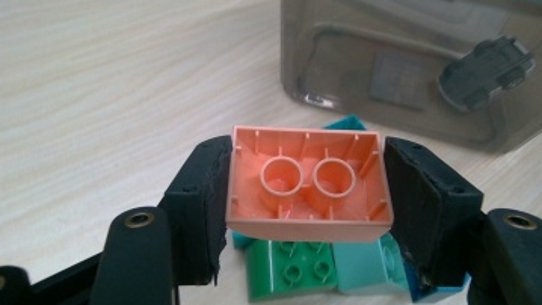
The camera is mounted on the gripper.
### Determine the length of the small dark toy car @ (486, 71). In centimeters, please. Roughly is fine. Just the number.
5

### What depth does the camera see the green brick @ (289, 272) at, in centimeters? Roughly is fine. Just the number.
18

